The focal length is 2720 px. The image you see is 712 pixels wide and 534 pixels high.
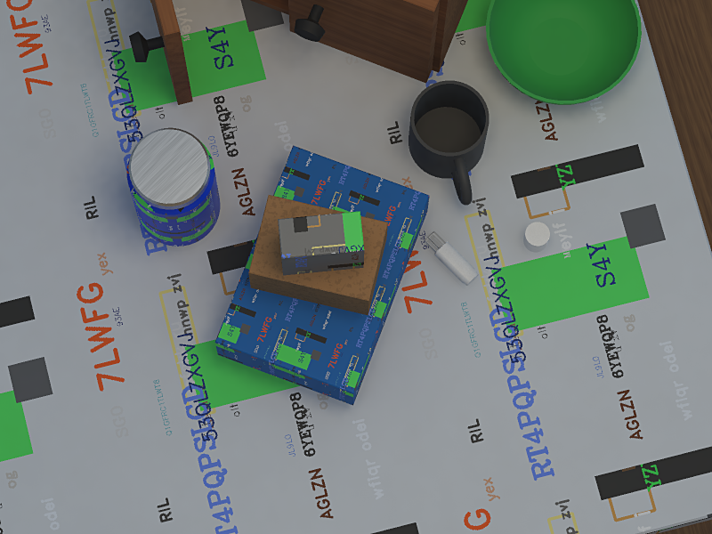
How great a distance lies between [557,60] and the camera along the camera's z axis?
2.484 meters

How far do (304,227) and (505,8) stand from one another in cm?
34.1

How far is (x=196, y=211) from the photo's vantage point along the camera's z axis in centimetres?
234.3

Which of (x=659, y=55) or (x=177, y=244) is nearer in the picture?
(x=177, y=244)

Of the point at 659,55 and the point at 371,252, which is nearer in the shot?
the point at 371,252

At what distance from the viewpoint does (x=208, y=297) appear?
2.437 m

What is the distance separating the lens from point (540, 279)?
244.3 centimetres

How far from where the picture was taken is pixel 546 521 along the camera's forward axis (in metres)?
2.394

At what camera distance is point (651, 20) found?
135.98 inches

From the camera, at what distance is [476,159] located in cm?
244.5

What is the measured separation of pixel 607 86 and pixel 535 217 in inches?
5.28

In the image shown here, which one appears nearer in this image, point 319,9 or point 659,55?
point 319,9

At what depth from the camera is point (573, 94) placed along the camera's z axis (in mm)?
2461

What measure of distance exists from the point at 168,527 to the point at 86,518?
0.073m

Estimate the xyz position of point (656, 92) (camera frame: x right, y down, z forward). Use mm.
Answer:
(274, -160, 2483)

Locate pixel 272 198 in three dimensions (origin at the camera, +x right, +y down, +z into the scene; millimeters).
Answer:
(-71, -59, 2333)

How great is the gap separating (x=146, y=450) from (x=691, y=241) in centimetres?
52.3
